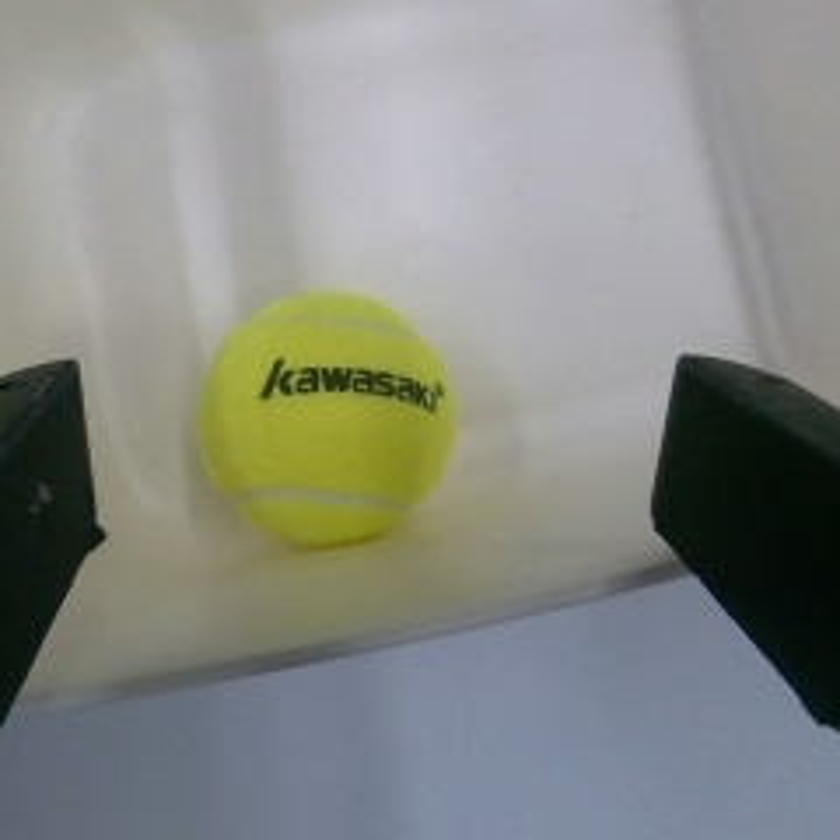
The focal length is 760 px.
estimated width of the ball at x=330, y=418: 2.4 inches
